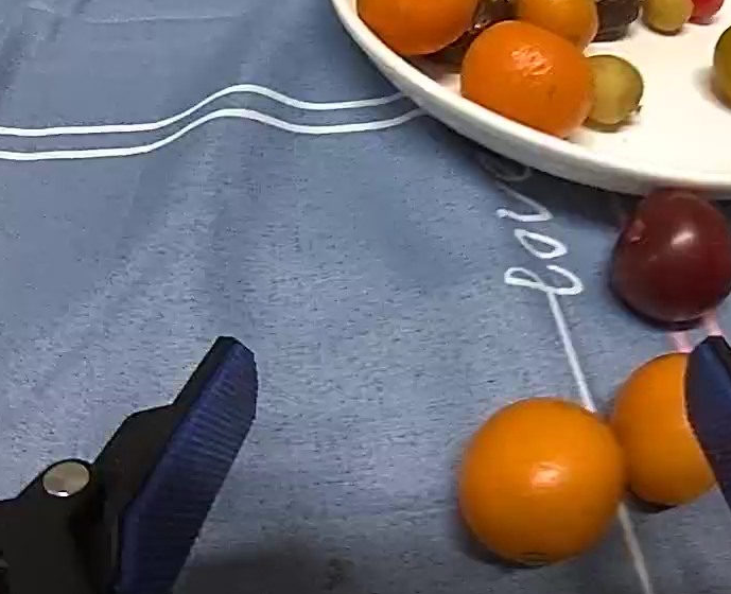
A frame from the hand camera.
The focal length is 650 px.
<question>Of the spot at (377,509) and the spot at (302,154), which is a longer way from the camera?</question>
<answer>spot at (302,154)</answer>
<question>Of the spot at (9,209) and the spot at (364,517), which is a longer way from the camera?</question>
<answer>spot at (9,209)</answer>
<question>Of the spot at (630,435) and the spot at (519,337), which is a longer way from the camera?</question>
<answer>spot at (519,337)</answer>
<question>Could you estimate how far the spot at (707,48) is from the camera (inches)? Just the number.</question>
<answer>10.5</answer>
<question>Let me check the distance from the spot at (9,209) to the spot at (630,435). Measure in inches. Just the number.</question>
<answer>8.0</answer>
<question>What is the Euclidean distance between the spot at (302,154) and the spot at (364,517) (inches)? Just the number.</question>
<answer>4.8</answer>
